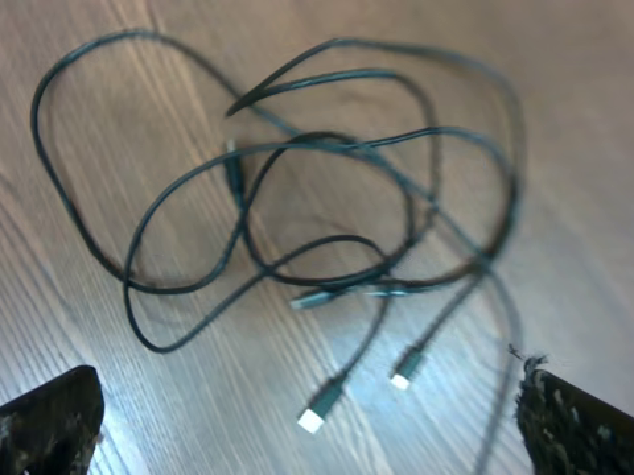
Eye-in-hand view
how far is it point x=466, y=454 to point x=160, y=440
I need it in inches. 9.0
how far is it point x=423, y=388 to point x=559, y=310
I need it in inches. 4.8
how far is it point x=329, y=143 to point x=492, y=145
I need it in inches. 5.1
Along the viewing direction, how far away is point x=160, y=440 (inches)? 12.5
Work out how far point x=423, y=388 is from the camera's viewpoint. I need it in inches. 12.8
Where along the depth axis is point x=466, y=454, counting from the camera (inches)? 12.6
